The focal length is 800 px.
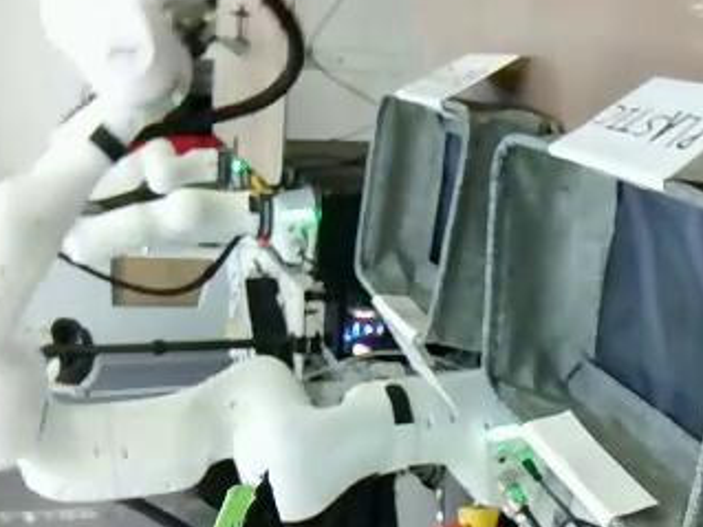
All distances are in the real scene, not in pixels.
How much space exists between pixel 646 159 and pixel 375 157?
20.68 inches

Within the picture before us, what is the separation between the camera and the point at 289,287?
2065 mm

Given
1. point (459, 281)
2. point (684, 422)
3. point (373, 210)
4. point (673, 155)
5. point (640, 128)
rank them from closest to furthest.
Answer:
1. point (673, 155)
2. point (640, 128)
3. point (684, 422)
4. point (459, 281)
5. point (373, 210)

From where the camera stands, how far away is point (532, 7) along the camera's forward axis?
734 mm

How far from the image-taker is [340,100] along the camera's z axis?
2450 millimetres

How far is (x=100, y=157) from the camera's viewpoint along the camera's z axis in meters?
0.787

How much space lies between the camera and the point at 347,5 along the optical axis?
2.290m

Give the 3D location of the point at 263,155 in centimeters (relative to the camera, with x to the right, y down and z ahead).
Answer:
(-22.8, -27.5, 203.8)

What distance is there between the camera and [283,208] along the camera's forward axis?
6.556 feet

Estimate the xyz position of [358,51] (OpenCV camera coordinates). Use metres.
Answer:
(0.010, -0.616, 2.296)

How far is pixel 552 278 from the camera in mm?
642

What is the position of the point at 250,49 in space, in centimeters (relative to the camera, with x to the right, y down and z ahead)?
(-28.9, -58.9, 217.0)

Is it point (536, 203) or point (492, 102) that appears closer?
point (536, 203)

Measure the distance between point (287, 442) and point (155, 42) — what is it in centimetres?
44.3

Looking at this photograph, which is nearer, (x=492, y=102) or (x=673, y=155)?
(x=673, y=155)

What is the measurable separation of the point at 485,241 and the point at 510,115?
0.370ft

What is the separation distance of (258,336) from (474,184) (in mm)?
1464

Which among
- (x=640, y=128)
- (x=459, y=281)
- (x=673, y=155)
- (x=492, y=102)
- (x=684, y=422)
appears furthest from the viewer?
(x=492, y=102)

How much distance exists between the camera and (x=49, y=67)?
4957mm

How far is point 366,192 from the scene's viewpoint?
0.949m

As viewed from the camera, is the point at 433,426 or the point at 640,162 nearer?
the point at 640,162

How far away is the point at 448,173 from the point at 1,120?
187.21 inches

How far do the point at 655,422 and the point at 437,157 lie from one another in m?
0.468
